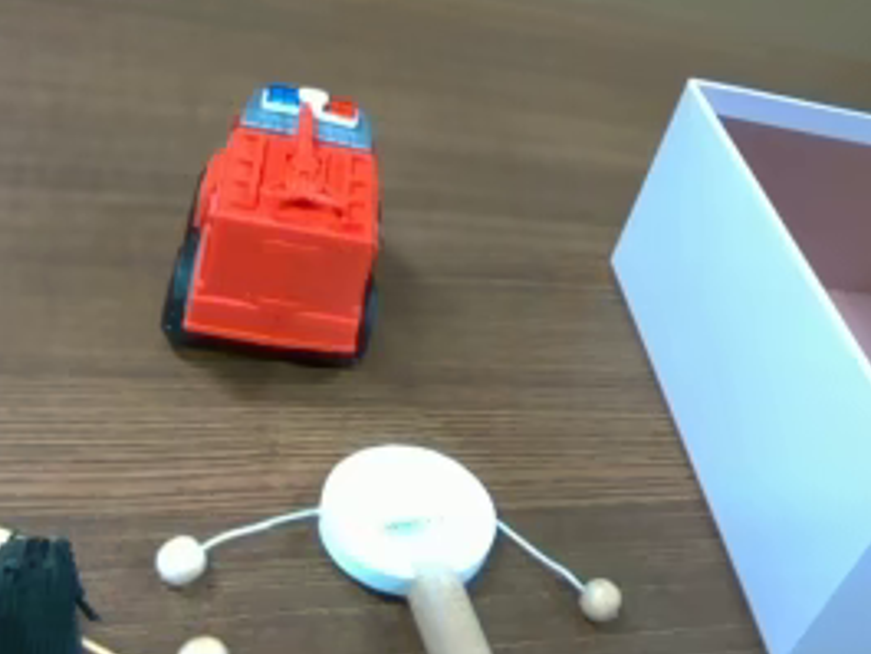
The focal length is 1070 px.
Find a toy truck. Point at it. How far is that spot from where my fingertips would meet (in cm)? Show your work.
Where the fingertips would meet: at (587, 594), depth ≈ 9.5 cm
Toy truck: at (271, 294), depth ≈ 30.7 cm
Ahead = object depth - fingertip depth = 30.7 - 9.5 = 21.2 cm
Right of the fingertips ≈ -9.3 cm
Down from the fingertips ≈ -1.1 cm
Distance = √(ahead² + right² + down²) = √(21.2² + (-9.3)² + (-1.1)²) = 23.2 cm
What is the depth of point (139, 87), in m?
0.445
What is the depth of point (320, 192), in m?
0.311
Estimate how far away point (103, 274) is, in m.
0.350
